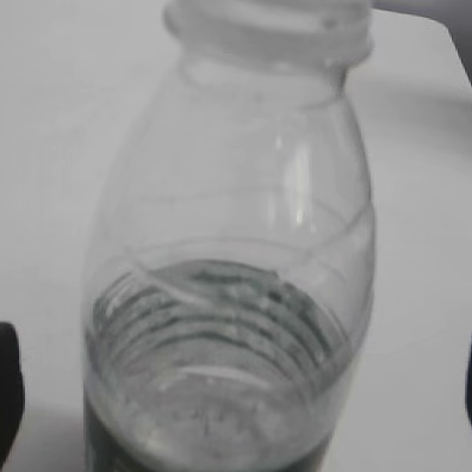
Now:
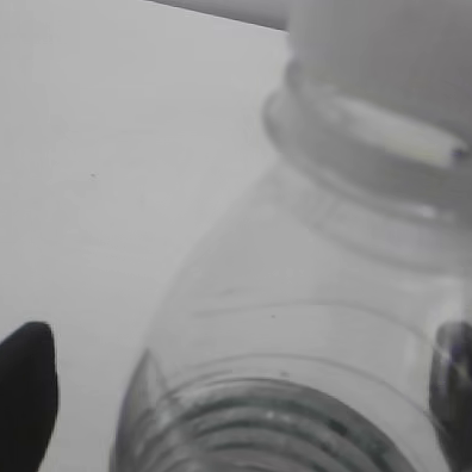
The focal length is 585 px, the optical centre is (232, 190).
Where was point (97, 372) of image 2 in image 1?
[84, 294]
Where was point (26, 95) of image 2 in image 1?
[10, 60]
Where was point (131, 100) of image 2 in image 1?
[110, 61]
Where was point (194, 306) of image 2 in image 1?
[171, 238]
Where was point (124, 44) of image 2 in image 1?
[102, 9]
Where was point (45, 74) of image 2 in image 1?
[27, 40]
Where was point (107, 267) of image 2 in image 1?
[91, 208]
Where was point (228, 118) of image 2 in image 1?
[203, 74]
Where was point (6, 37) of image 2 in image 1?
out of view
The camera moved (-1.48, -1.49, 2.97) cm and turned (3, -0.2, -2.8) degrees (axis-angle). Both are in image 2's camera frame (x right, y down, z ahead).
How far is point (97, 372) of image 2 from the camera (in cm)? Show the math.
Match in image 1: (84, 294)
Lens distortion: small
Corrected for the turn = (84, 294) rotated by (-3, 0.2, 2.8) degrees = (79, 318)
Parallax in y = 318 - 372 = -54 px
Pixels from centre = 318 - 190 = 128 px
Depth = (focal length * move down - pixels from centre * move ahead) / parallax = (585 * (-1.49) - 128 * 2.97) / (-54) = (-871.65 - 380.16) / (-54) = -1251.81 / (-54) = 23.2 cm
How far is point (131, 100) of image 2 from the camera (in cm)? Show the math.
Match in image 1: (110, 61)
Lens distortion: small
Corrected for the turn = (110, 61) rotated by (-3, 0.2, 2.8) degrees = (119, 87)
Parallax in y = 87 - 100 = -13 px
Pixels from centre = 87 - 190 = -103 px
Depth = (focal length * move down - pixels from centre * move ahead) / parallax = (585 * (-1.49) - (-103) * 2.97) / (-13) = (-871.65 - (-305.91)) / (-13) = -565.74 / (-13) = 43.5 cm
